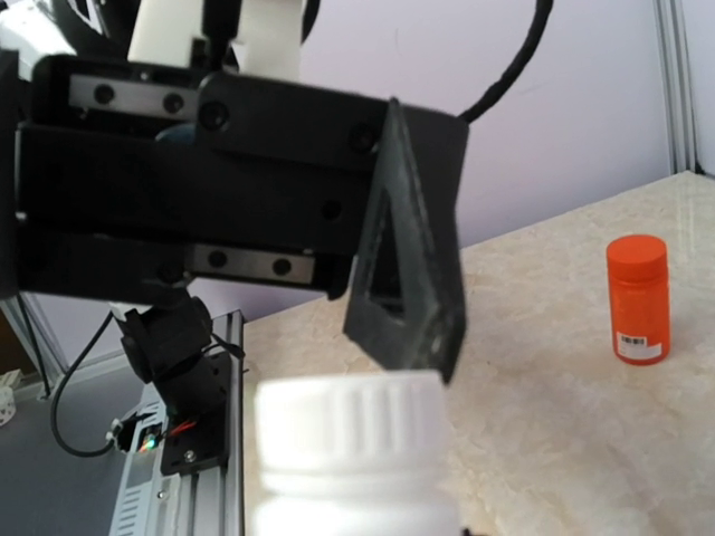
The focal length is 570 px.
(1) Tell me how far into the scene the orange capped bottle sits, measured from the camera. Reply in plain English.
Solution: About 444 millimetres from the camera.
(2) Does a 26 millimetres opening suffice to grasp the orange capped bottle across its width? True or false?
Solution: False
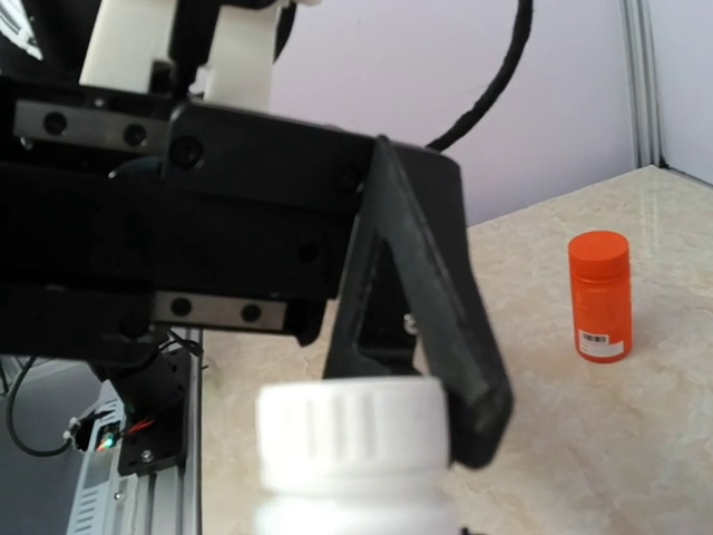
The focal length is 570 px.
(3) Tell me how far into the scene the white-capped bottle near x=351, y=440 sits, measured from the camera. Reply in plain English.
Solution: About 72 millimetres from the camera.
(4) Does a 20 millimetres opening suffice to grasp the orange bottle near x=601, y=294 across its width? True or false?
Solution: False
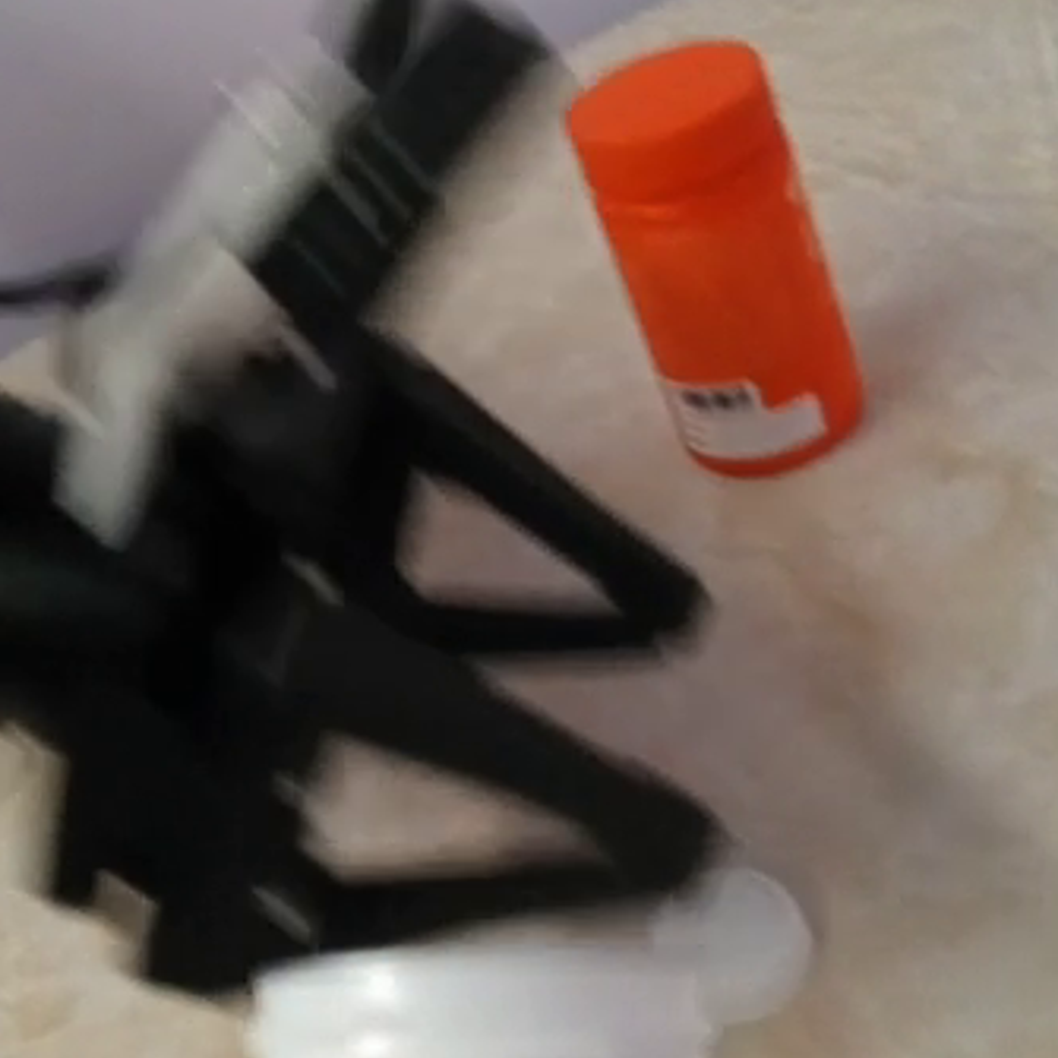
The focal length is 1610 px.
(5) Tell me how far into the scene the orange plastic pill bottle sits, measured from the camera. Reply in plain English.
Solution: About 387 millimetres from the camera.
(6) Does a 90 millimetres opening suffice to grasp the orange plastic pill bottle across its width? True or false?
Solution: True
